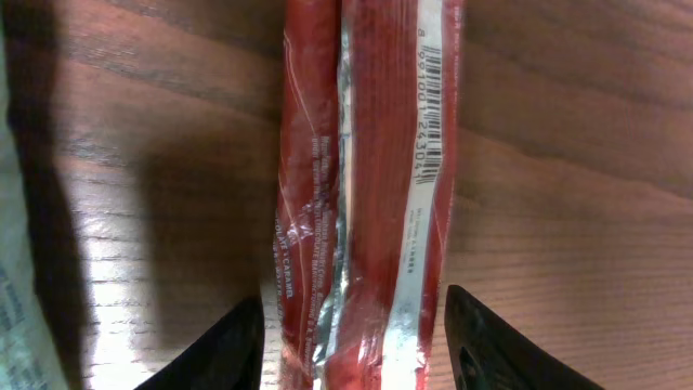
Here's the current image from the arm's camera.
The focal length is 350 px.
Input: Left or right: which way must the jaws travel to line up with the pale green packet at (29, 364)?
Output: From what I can see, left.
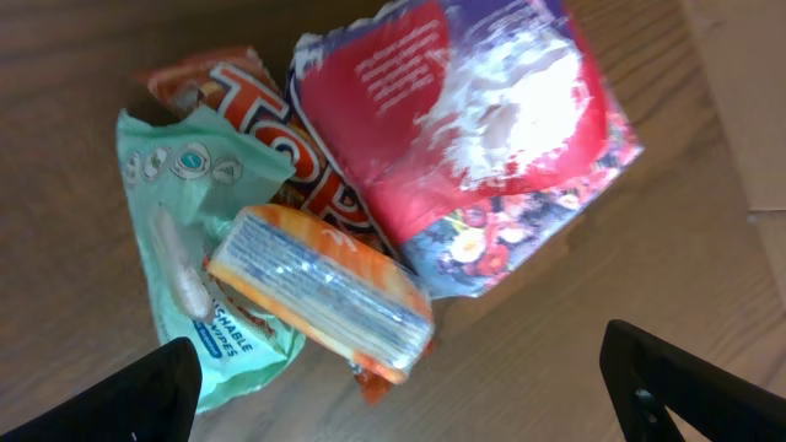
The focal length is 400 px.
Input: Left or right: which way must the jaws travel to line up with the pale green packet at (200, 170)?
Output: From what I can see, left.
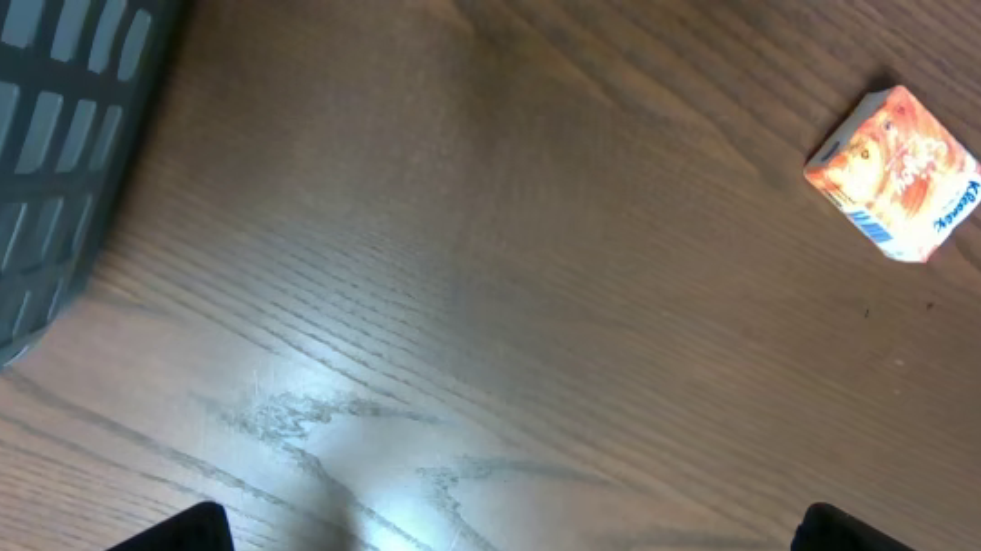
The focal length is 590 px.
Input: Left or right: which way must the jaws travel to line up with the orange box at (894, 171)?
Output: From what I can see, right.
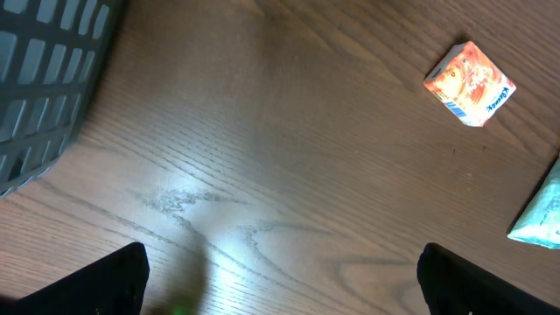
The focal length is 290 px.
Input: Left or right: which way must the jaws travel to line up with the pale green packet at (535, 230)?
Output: From what I can see, right.
